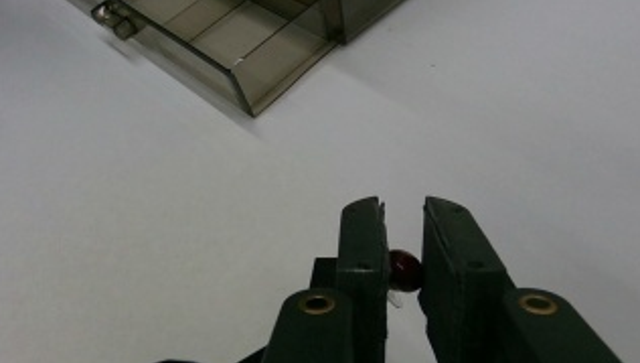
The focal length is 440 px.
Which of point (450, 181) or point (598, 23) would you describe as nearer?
point (450, 181)

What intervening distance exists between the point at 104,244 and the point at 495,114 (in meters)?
0.19

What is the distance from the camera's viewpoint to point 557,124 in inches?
7.90

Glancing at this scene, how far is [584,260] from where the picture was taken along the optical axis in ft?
0.53

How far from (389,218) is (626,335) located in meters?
0.10

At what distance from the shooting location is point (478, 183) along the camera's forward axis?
189mm

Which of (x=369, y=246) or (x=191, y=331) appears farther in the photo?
(x=191, y=331)

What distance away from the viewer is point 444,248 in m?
0.08

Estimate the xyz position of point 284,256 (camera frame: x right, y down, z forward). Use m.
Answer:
(-0.014, 0.031, 0.184)

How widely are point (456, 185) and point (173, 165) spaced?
136 millimetres

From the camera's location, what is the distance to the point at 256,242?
0.19 metres

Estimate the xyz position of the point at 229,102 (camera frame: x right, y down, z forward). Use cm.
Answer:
(-4.7, -4.2, 24.3)

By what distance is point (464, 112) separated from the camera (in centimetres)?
21.4

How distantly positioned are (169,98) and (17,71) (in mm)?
109

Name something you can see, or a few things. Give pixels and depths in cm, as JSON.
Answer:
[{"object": "dark red bead", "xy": [402, 266], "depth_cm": 9.3}]

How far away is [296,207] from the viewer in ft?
0.65

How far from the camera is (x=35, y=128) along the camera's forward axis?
256 mm

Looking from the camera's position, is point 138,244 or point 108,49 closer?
point 138,244
